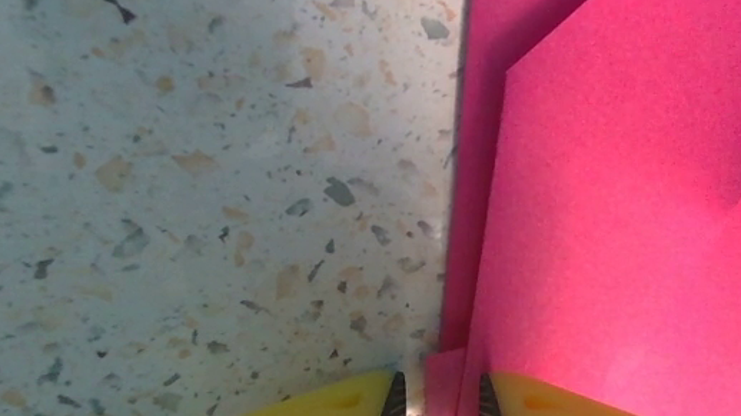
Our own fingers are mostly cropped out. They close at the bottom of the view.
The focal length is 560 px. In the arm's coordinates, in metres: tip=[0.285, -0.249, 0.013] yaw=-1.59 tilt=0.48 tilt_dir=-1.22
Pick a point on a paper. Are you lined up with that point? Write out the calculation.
Paper: pixel (690, 163)
Going straight down, the gripper lands at: (434, 385)
Gap right in the picture: about 0.052 m
Gap up in the picture: about 0.034 m
Picture right, in the arm's axes = (cos(yaw), sin(yaw)) = (cos(-1.59), sin(-1.59)) = (-0.019, -1.000)
Picture up, in the arm's axes = (-sin(yaw), cos(yaw)) = (1.000, -0.019)
Move = gap right * picture right + gap up * picture up = 0.052 * (-0.019, -1.000) + 0.034 * (1.000, -0.019) = (0.033, -0.053) m
New position = tip + move = (0.285, -0.249) + (0.033, -0.053) = (0.318, -0.302) m
Length of the move = sqrt(0.033^2 + (-0.053)^2) = 0.062 m
Lined up (within 0.02 m)? 0.062 >= 0.02, so no
